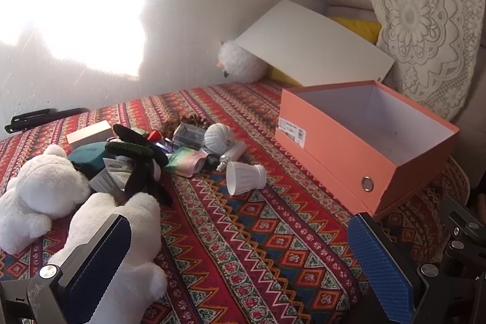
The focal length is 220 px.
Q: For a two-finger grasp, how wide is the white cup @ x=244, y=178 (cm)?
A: 5.4 centimetres, roughly.
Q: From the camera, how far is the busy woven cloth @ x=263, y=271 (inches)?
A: 10.9 inches.
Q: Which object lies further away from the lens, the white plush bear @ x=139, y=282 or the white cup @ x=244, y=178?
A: The farther one is the white cup.
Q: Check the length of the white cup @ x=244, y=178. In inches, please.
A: My estimate is 3.0 inches.
